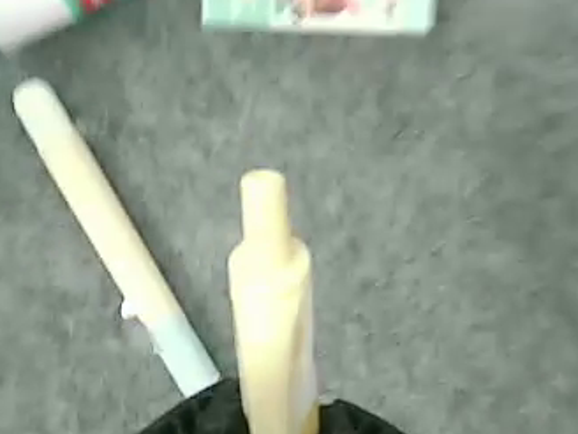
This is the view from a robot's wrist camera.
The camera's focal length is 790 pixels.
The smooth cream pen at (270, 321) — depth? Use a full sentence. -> By my estimate, the smooth cream pen at (270, 321) is 4.5 in from the camera.
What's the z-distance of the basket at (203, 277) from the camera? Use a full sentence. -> I can't spot any basket.
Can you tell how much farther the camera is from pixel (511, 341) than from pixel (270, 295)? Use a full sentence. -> The distance from the camera to pixel (511, 341) exceeds that to pixel (270, 295) by 5.1 in.
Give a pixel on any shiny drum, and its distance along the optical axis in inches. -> I can't see the shiny drum here.
